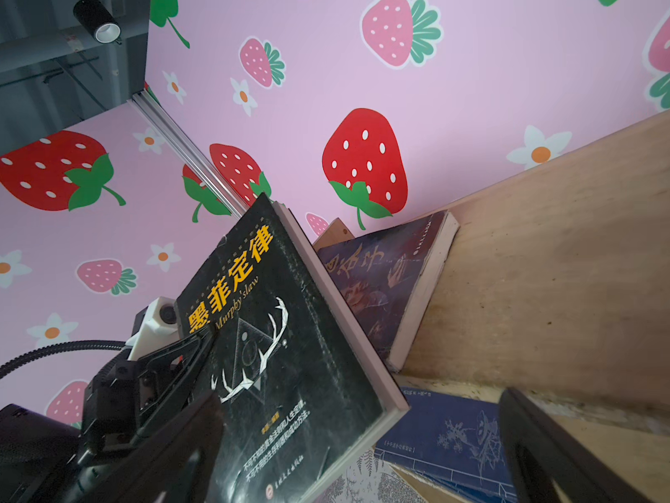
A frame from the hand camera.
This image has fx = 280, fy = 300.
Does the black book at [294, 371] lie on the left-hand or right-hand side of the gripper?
Left
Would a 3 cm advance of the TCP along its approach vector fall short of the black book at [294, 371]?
Yes
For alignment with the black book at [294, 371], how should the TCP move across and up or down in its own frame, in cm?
4.1 cm left, 5.1 cm down
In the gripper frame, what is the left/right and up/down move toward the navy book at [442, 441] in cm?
9.0 cm right, 23.7 cm down
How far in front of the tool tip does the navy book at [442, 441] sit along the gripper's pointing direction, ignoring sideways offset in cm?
13.2 cm
